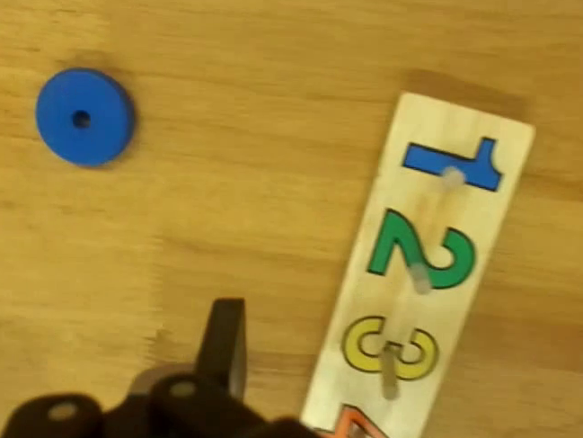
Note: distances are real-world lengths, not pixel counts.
The distance from pixel (384, 20) to pixel (431, 395) is 16 cm.
The distance from pixel (469, 108) to pixel (243, 4) is 10 cm.
The distance from pixel (500, 241) to pixel (276, 1) is 13 cm.
From where the picture was taken, pixel (384, 20) is about 25 cm away.
The camera is separated from pixel (276, 1) by 26 cm.
The camera is separated from pixel (243, 4) by 26 cm.
The depth of pixel (469, 108) is 26 cm.
The distance between the lens and pixel (500, 241) is 27 cm.
